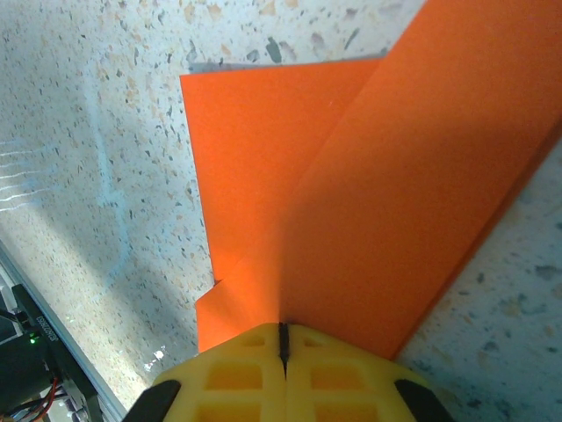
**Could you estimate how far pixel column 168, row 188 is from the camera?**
11.2 centimetres

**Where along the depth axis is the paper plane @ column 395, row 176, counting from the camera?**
6.0 centimetres

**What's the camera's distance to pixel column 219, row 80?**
8.0 centimetres

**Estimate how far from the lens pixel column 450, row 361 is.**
6.4 centimetres

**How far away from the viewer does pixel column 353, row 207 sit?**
6.8 centimetres

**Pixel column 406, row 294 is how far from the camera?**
6.6 centimetres

